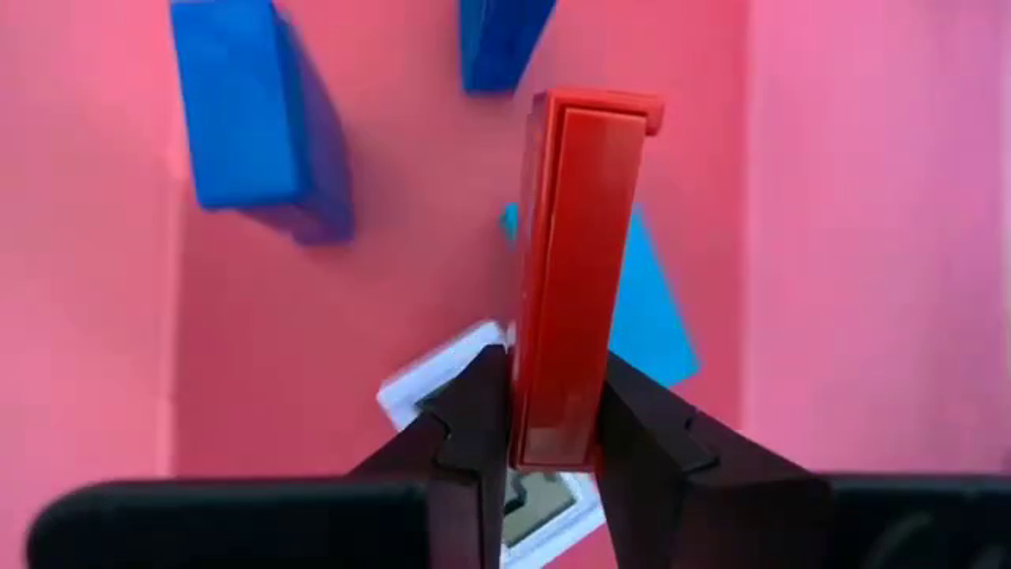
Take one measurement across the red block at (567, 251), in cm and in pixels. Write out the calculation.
Actual size ≈ 6.1 cm
Opposite edges: (524, 470), (600, 90)
Apparent size = sqrt((600 - 524)^2 + (470 - 90)^2) = 388 px
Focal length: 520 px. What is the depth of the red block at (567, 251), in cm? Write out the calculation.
Distance = focal length * actual size / apparent size = 520 * 6.1 / 388 = 8.2 cm
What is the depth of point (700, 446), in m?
0.064
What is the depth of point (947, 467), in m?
0.170
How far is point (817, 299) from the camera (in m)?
0.164
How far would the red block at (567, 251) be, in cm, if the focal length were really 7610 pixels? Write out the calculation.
Distance = focal length * actual size / apparent size = 7610 * 6.1 / 388 = 119.6 cm
